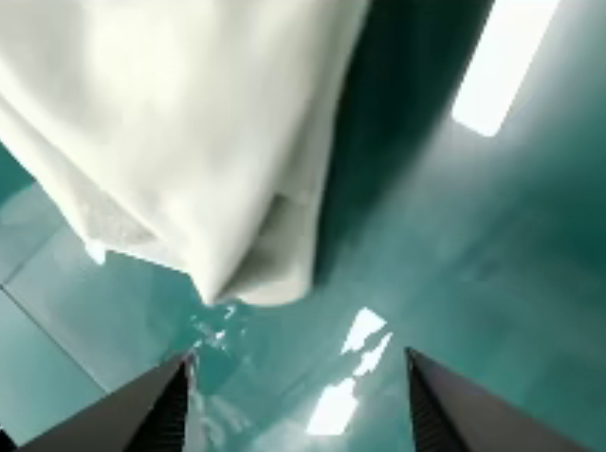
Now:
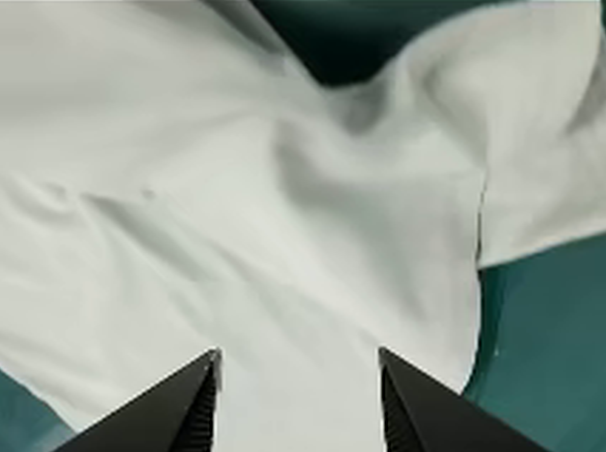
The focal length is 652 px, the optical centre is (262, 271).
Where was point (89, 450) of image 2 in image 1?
on the gripper
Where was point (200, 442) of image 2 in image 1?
on the gripper
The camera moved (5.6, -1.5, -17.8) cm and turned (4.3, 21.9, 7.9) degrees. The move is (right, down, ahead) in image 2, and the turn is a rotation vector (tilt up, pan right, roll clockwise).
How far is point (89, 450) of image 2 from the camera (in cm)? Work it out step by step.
Match in image 1: it moves with the camera, so can't triangulate
Depth by eye ~ 11.0 cm
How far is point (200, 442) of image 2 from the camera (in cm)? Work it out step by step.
Match in image 1: it moves with the camera, so can't triangulate
Depth by eye ~ 14.5 cm
